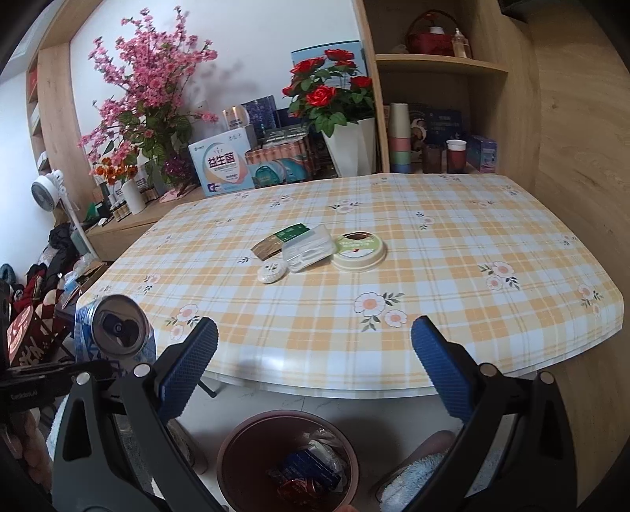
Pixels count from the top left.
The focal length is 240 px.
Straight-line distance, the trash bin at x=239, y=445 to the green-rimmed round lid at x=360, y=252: 44.3 centimeters.
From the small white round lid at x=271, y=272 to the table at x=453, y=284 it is 25.7 centimeters.
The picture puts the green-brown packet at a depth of 43.6 centimeters.
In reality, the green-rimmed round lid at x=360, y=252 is 7.4 centimeters wide.
